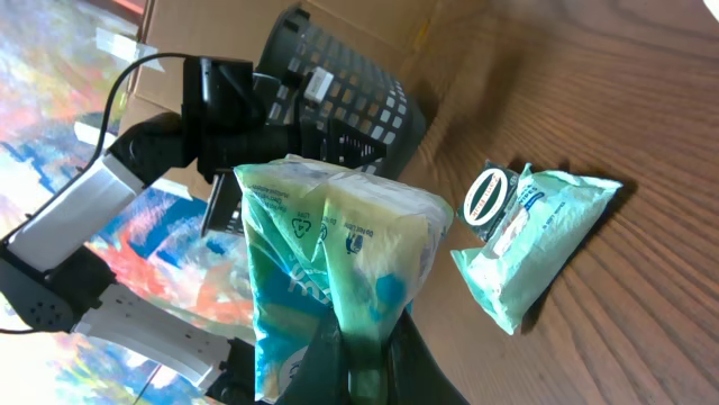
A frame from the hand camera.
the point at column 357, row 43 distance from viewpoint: 0.908 metres
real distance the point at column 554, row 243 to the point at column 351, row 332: 0.211 metres
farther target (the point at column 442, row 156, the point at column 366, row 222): the point at column 442, row 156
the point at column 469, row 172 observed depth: 0.426 metres
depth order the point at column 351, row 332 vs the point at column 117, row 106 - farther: the point at column 117, row 106
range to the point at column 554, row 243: 0.243 metres
